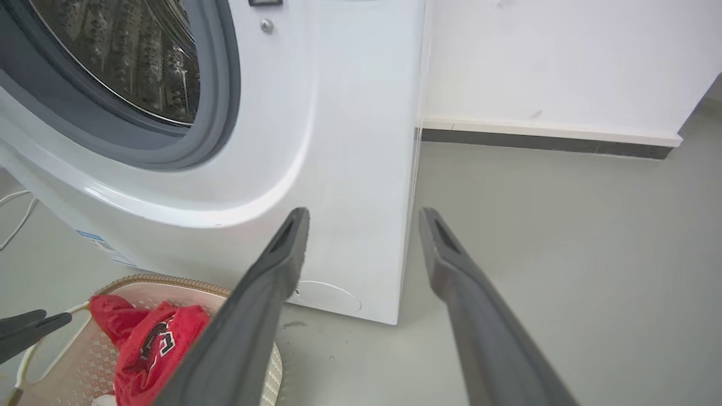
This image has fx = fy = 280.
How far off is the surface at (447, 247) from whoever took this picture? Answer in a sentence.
As far as I can tell, the surface at (447, 247) is 9.0 centimetres from the camera.
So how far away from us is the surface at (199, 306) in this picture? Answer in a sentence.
Measured from the camera, the surface at (199, 306) is 42.1 centimetres away.
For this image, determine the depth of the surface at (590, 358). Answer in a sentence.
The distance between the lens and the surface at (590, 358) is 41.7 centimetres.
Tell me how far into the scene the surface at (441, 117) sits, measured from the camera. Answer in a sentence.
The range from the camera to the surface at (441, 117) is 81.4 centimetres.
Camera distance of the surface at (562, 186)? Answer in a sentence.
Looking through the camera, the surface at (562, 186) is about 68.7 centimetres away.
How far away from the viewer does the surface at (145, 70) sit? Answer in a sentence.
In camera coordinates, the surface at (145, 70) has a depth of 52.2 centimetres.
